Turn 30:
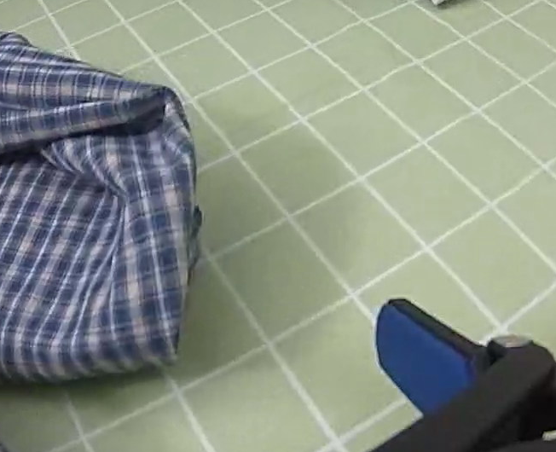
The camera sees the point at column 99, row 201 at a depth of 240mm.
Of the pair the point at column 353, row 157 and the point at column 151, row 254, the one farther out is the point at column 353, row 157.
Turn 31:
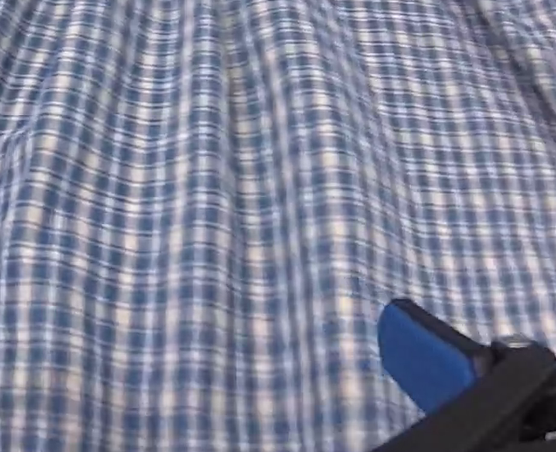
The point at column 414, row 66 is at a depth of 266mm.
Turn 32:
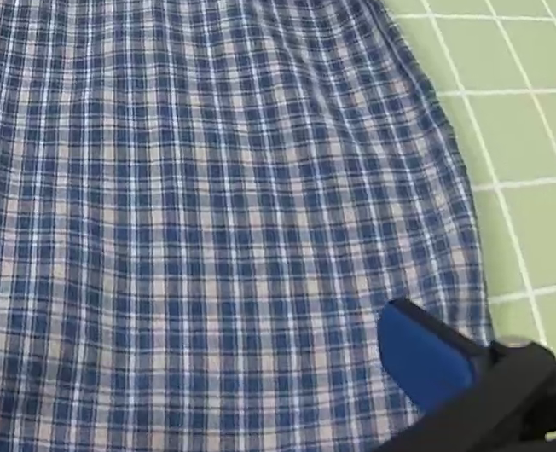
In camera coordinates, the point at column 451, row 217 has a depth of 219mm.
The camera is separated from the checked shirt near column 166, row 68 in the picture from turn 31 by 238mm.
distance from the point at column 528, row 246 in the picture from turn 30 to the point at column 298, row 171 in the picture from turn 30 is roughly 106mm
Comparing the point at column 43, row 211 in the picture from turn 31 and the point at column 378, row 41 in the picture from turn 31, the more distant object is the point at column 378, row 41 in the picture from turn 31.
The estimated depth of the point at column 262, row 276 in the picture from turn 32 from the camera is 212mm.
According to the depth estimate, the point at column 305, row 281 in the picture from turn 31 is 206mm from the camera.
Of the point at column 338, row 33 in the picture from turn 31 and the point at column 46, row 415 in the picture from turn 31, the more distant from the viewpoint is the point at column 338, row 33 in the picture from turn 31.
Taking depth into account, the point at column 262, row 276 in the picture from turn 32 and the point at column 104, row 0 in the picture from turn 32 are 145mm apart.
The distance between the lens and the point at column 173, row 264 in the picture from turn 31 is 204mm.
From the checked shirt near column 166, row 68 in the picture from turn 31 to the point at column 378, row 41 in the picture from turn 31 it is 97mm.
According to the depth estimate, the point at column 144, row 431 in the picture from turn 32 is 180mm from the camera.
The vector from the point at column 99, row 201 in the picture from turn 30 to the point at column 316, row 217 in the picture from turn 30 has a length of 89mm.
